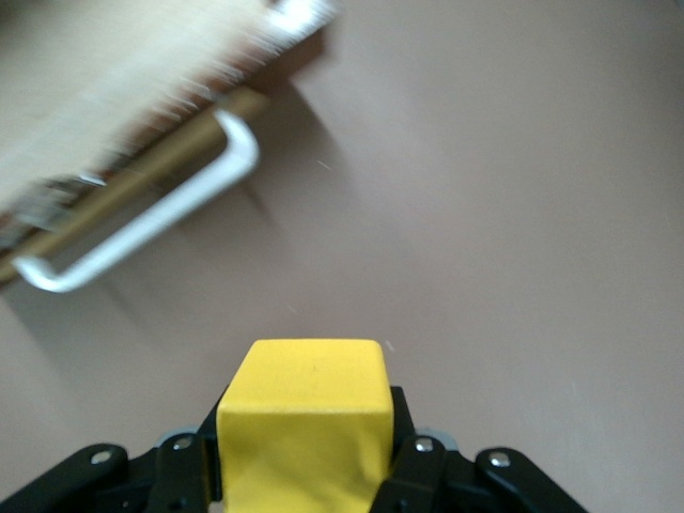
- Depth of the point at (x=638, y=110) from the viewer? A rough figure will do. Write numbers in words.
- sixteen inches
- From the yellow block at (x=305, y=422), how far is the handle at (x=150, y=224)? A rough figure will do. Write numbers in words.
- nine inches
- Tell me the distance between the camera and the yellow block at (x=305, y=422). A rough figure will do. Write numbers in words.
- four inches
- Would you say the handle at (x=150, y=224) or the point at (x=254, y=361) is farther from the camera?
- the handle at (x=150, y=224)
